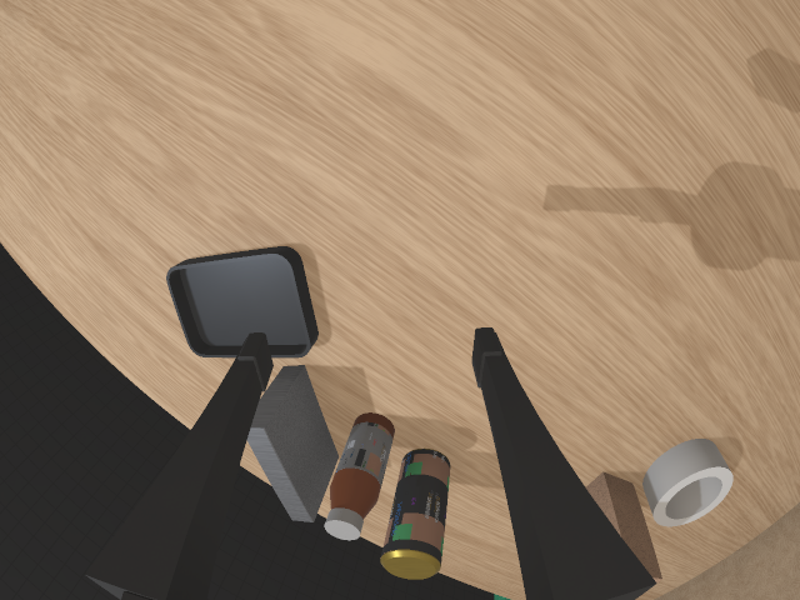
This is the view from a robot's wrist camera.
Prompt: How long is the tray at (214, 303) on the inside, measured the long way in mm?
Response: 136 mm

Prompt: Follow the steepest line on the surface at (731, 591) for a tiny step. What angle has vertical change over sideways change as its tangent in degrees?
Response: 90°

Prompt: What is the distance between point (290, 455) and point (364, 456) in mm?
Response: 66 mm

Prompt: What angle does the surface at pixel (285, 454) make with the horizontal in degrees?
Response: 89°

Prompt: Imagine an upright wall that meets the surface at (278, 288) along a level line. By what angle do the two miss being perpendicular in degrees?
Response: 0°

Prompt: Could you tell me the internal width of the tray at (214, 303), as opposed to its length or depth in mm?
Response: 92 mm

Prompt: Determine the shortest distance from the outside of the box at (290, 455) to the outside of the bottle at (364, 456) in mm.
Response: 30 mm

